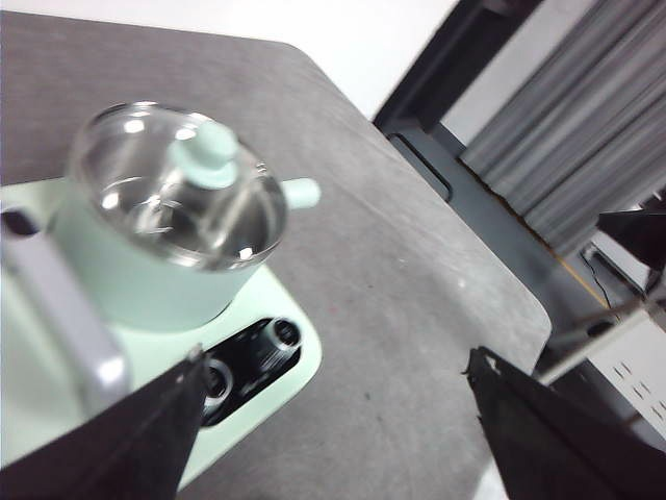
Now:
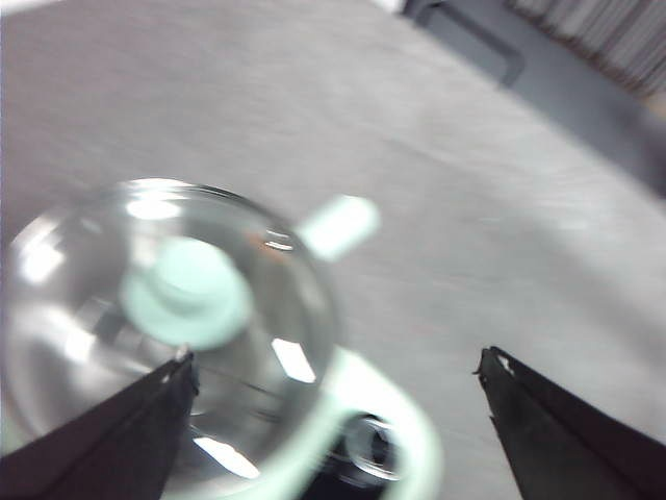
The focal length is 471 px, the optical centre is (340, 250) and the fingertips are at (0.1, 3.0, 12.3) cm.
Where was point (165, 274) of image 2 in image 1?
[199, 139]
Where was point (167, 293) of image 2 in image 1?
[196, 146]
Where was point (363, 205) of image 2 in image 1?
[316, 188]
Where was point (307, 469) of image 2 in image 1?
[227, 330]
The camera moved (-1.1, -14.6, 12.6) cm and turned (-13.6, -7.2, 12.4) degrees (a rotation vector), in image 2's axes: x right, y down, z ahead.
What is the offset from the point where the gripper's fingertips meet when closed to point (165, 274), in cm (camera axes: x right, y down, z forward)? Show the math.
Same point in image 1: (199, 139)
Lens distortion: small
With the camera's turn undone = (199, 139) rotated by (13.6, 7.2, -12.4) degrees = (219, 48)
Shift in y = 48 − 274 = -226 px
Pixels from centre = 48 − 250 = -202 px
Depth = (focal length × move down − pixels from centre × move ahead) ÷ shift = (471 × (-14.6) − (-202) × 12.6) ÷ (-226) = (-6876.6 − (-2545.2)) ÷ (-226) = -4331.4 ÷ (-226) = 19.2 cm
Right of the camera = (x − centre x) × depth ÷ focal length = (165 − 340) × 19.2 ÷ 471 = -7.1 cm
Down from the camera = (y − centre y) × depth ÷ focal length = (274 − 250) × 19.2 ÷ 471 = 1.0 cm
Offset = (right, down, depth) − fingertips = (-7.1, 1.0, 19.2) − (0.1, 3.0, 12.3) = (-7.2, -2.0, 6.9) cm
Between the fingers? no
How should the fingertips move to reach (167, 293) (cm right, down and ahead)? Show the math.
Same point in image 1: (196, 146)
Lens distortion: small
With the camera's turn undone = (196, 146) rotated by (13.6, 7.2, -12.4) degrees = (218, 56)
Shift in y = 56 − 293 = -237 px
Pixels from centre = 56 − 250 = -194 px
Depth = (focal length × move down − pixels from centre × move ahead) ÷ shift = (471 × (-14.6) − (-194) × 12.6) ÷ (-237) = (-6876.6 − (-2444.4)) ÷ (-237) = -4432.2 ÷ (-237) = 18.7 cm
Right of the camera = (x − centre x) × depth ÷ focal length = (167 − 340) × 18.7 ÷ 471 = -6.9 cm
Down from the camera = (y − centre y) × depth ÷ focal length = (293 − 250) × 18.7 ÷ 471 = 1.7 cm
Offset = (right, down, depth) − fingertips = (-6.9, 1.7, 18.7) − (0.1, 3.0, 12.3) = (-7.0, -1.3, 6.4) cm
Between the fingers? no
